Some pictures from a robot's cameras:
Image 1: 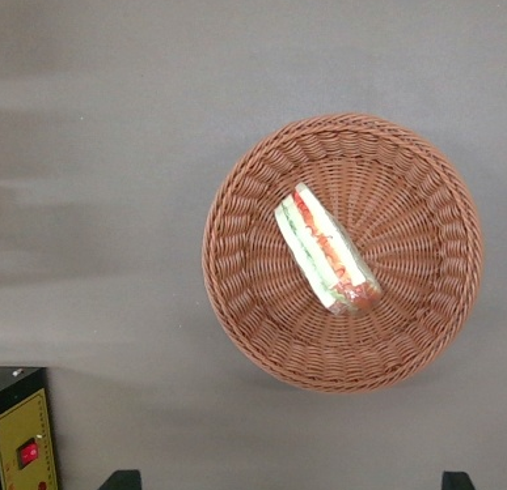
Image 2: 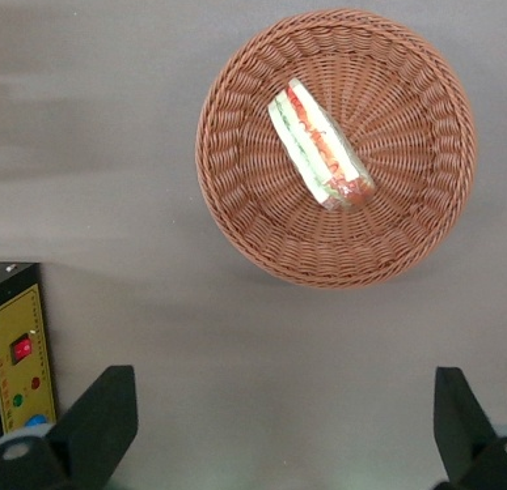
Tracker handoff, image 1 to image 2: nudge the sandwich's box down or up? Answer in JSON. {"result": "up"}
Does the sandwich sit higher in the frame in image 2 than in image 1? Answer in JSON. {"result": "yes"}
